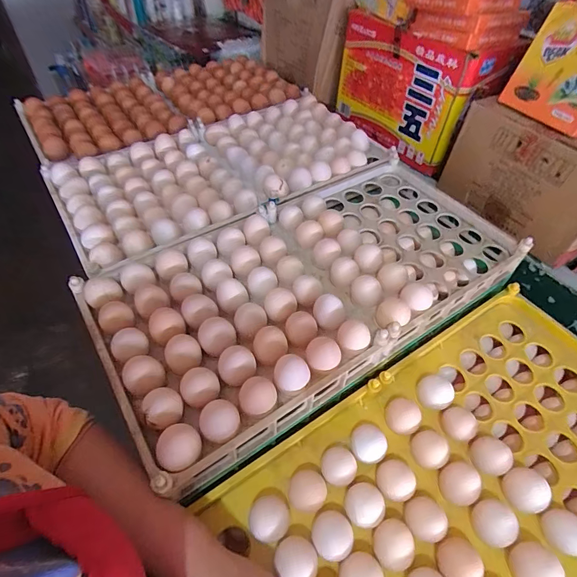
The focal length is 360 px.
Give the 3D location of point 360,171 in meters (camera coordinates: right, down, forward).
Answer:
(0.134, -0.217, 0.678)

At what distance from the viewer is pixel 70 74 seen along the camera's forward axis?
1984 millimetres

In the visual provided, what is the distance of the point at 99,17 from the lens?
196.3 centimetres

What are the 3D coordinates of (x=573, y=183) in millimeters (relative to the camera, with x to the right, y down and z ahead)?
(414, -153, 529)

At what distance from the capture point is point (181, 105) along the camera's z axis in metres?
0.833

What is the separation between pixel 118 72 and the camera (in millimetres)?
921

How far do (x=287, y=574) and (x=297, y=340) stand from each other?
228mm

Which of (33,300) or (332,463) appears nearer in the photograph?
(332,463)

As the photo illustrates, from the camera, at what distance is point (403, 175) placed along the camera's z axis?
2.257 feet

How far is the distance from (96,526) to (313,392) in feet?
0.726

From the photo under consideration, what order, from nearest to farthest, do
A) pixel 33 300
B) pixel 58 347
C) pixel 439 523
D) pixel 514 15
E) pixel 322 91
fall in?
pixel 439 523 → pixel 514 15 → pixel 322 91 → pixel 58 347 → pixel 33 300

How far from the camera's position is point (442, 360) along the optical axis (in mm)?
516

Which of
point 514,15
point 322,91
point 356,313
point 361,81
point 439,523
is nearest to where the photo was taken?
point 439,523

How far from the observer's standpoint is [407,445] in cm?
44.2

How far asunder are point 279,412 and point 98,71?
98.7 cm

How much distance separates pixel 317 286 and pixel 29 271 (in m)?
1.915

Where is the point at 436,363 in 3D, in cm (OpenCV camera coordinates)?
(20.9, 10.5, 51.2)

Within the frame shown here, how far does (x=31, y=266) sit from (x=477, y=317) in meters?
2.067

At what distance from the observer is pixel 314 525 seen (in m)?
0.375

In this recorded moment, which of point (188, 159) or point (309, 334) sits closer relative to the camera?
point (309, 334)

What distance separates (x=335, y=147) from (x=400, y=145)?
6.92 inches

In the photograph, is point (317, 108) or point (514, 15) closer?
point (514, 15)

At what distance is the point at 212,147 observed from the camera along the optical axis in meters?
0.756
